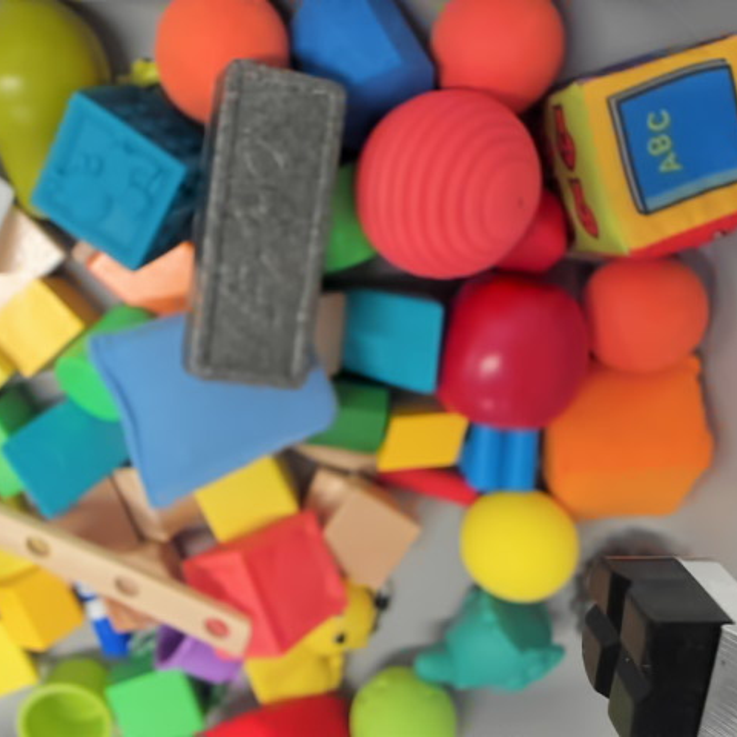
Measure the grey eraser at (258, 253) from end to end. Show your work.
Physical span: about 12.6 cm
Endpoints: (242, 381), (283, 71)
Span in pixels = sqrt((283 - 242)^2 + (381 - 71)^2) = 313 px
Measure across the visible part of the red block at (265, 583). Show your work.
Physical span: about 5.7 cm
Endpoints: (245, 536), (291, 645)
Span in pixels = sqrt((291 - 245)^2 + (645 - 536)^2) = 118 px
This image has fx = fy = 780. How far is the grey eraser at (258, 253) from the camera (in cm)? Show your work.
Depth = focal length * physical span / span in pixels = 780 * 12.6 / 313 = 31.4 cm
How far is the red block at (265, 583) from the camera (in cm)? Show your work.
Depth = focal length * physical span / span in pixels = 780 * 5.7 / 118 = 37.7 cm
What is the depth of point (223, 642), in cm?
38.6
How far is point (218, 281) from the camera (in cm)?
31.7
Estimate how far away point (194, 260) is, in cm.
33.2
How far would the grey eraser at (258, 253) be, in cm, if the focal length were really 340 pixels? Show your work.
Depth = focal length * physical span / span in pixels = 340 * 12.6 / 313 = 13.7 cm
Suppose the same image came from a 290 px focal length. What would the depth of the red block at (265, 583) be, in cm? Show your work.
Depth = focal length * physical span / span in pixels = 290 * 5.7 / 118 = 14.0 cm
